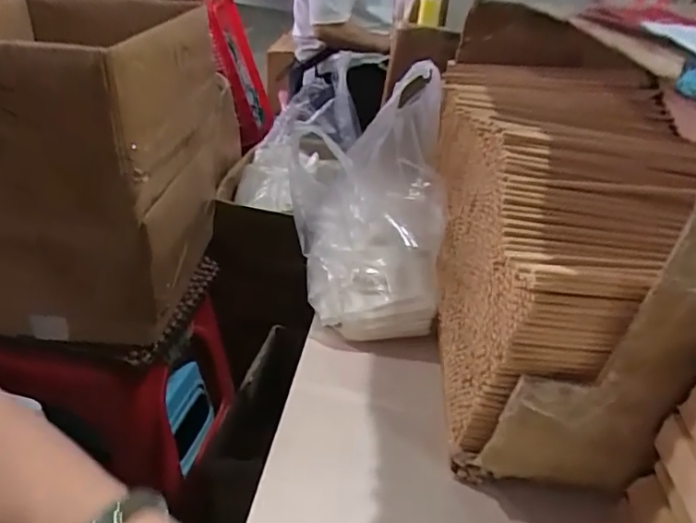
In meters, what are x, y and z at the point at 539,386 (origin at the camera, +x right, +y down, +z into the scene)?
(0.126, 0.082, 0.366)

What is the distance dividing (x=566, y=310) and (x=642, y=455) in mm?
134

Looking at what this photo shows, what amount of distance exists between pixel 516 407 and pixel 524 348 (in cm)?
4.5

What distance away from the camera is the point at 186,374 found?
1011 millimetres

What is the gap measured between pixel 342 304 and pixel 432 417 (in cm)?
15.0

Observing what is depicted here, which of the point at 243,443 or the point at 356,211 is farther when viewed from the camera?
the point at 243,443

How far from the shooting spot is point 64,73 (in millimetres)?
558

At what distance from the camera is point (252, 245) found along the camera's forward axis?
1.002 m

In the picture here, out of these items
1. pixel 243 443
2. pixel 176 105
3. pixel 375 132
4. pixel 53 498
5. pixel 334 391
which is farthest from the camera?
pixel 243 443

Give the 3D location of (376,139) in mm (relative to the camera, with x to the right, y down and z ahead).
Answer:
(32, -136, 625)

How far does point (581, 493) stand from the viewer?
1.403ft

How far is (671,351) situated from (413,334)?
27.4 centimetres

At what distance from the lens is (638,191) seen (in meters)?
0.446

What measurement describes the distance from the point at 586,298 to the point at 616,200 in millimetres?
138

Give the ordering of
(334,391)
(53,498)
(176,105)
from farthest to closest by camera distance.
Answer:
(176,105) → (334,391) → (53,498)

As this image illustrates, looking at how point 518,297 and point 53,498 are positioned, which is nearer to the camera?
point 53,498

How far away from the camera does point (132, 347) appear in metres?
0.737

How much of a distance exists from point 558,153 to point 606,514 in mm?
285

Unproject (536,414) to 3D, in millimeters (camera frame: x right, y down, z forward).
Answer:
(128, 104, 377)

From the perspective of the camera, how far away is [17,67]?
1.925 ft

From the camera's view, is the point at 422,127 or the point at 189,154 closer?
the point at 422,127

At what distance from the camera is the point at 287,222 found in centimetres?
96.4

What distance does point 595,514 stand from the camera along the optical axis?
0.421 m
